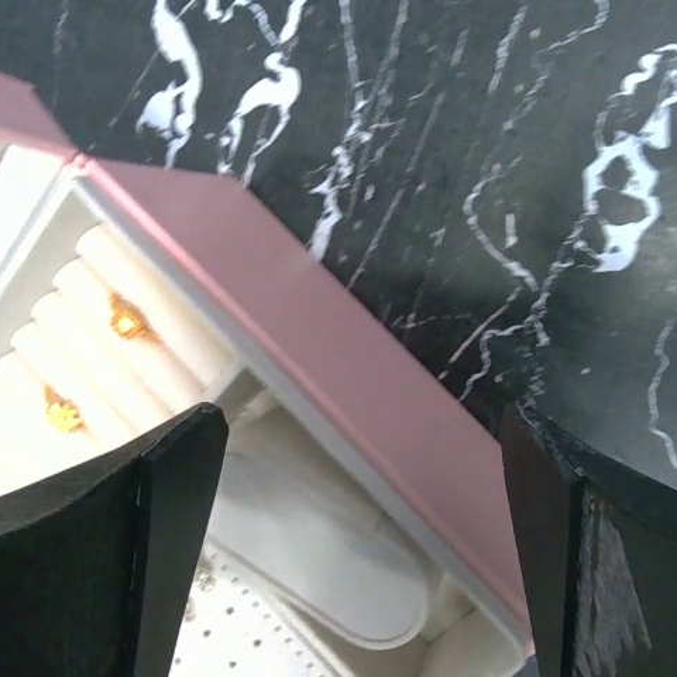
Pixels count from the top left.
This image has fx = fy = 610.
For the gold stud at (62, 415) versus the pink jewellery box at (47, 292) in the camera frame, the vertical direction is down.
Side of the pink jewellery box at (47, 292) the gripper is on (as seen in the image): right
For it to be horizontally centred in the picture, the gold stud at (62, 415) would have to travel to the right.
